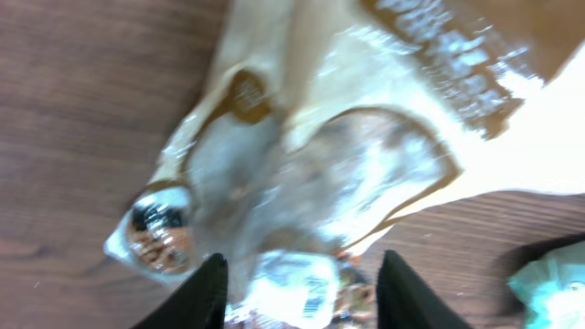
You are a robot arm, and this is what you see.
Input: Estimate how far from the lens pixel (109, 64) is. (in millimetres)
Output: 132 mm
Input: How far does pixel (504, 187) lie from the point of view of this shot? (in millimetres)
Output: 158 mm
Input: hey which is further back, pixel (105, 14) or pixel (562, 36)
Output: pixel (105, 14)
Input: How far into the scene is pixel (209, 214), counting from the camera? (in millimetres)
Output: 158 mm
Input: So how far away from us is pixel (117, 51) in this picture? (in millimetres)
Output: 129 mm
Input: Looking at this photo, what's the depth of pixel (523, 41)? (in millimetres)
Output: 98 mm
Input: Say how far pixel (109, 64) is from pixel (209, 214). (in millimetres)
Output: 85 mm
